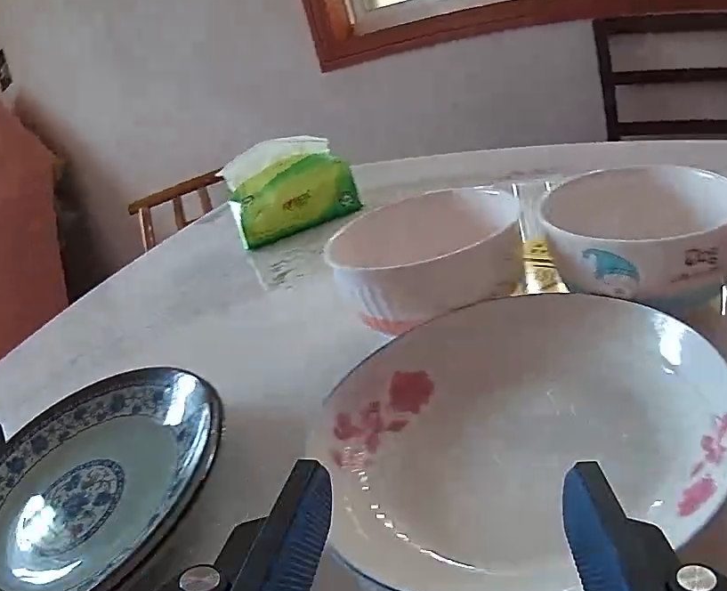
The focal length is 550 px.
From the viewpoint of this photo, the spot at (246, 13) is 1391 mm away.
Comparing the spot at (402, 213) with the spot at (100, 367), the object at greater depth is the spot at (100, 367).
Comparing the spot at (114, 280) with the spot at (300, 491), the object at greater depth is the spot at (114, 280).
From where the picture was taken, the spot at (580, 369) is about 243 mm away.
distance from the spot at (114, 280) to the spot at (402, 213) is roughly 493 mm
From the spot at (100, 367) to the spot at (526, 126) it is 1039 mm.
